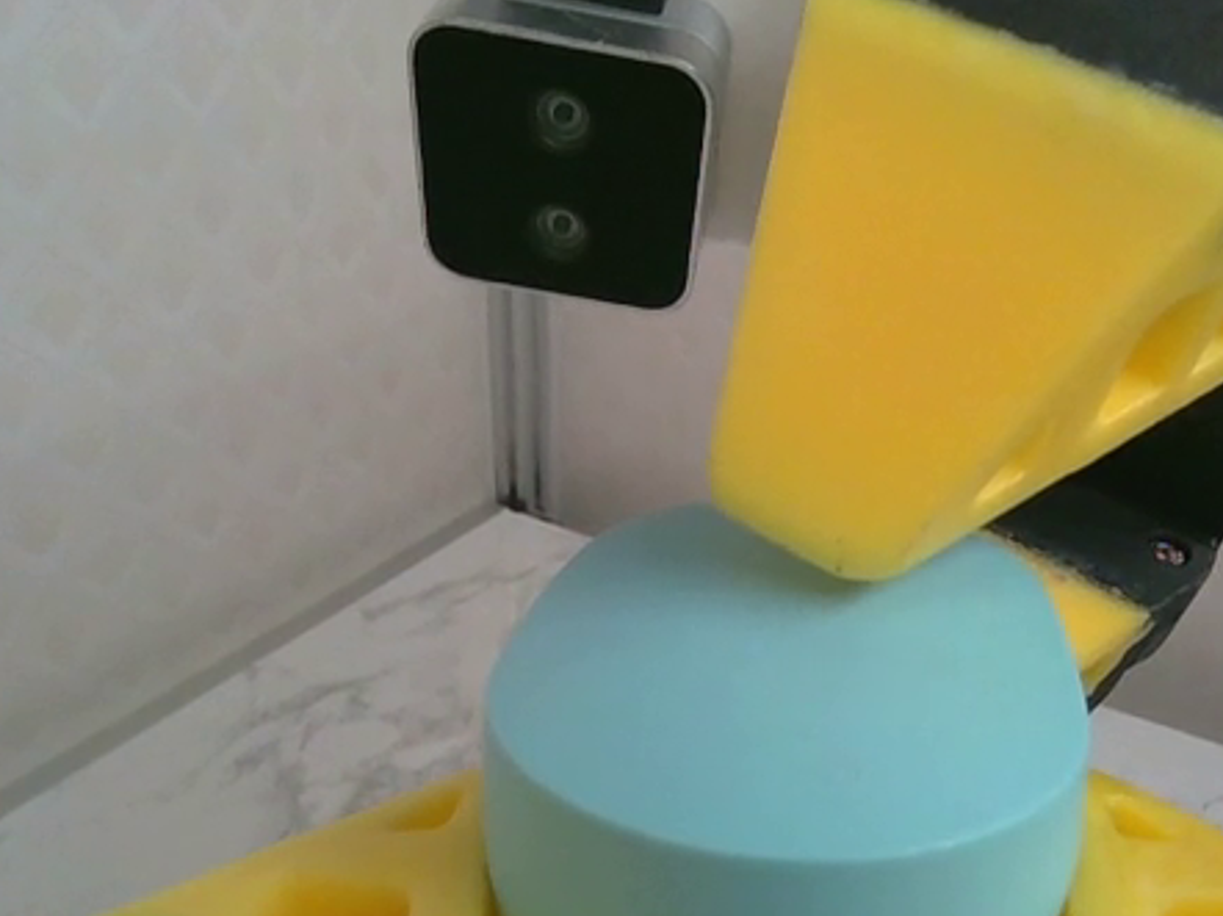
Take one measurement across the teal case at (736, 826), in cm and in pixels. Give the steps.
Real size ≈ 3.9 cm
Endpoints: (486, 797), (1074, 867)
Size in the image = √((1074 − 486)² + (867 − 797)²) = 592 px
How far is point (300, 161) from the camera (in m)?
0.641
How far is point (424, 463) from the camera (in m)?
0.828
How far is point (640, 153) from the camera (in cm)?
15.1
